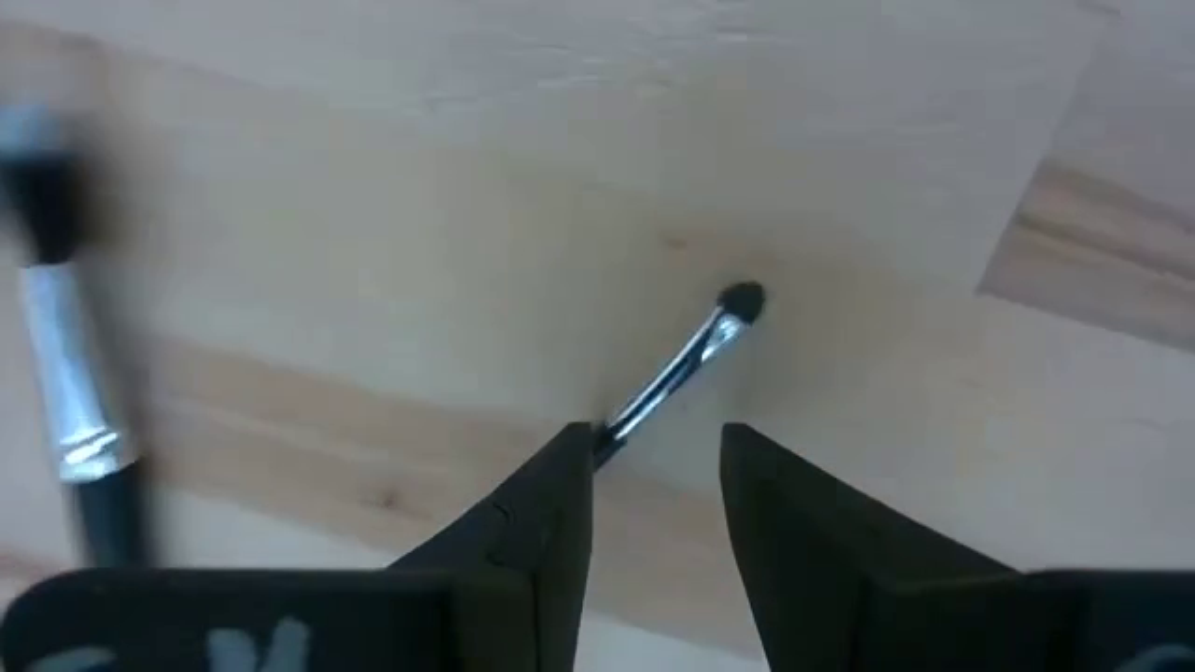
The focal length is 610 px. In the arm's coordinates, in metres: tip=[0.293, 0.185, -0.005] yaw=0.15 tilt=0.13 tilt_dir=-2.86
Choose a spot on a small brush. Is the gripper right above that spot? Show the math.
Small brush: pixel (701, 355)
Going straight down, the gripper lands at: (659, 427)
Offset right in the image: about 0.007 m
Offset up in the image: about 0.014 m
Image right, in the arm's axes = (cos(yaw), sin(yaw)) = (cos(0.15), sin(0.15)) = (0.989, 0.149)
Image up, in the arm's axes = (-sin(yaw), cos(yaw)) = (-0.149, 0.989)
Move = offset right * image right + offset up * image up = 0.007 * (0.989, 0.149) + 0.014 * (-0.149, 0.989) = (0.005, 0.015) m
Target = tip + move = (0.293, 0.185) + (0.005, 0.015) = (0.298, 0.200) m
Distance to move = sqrt(0.005^2 + 0.015^2) = 0.016 m
Lined up (within 0.02 m)? 0.016 < 0.02, so yes
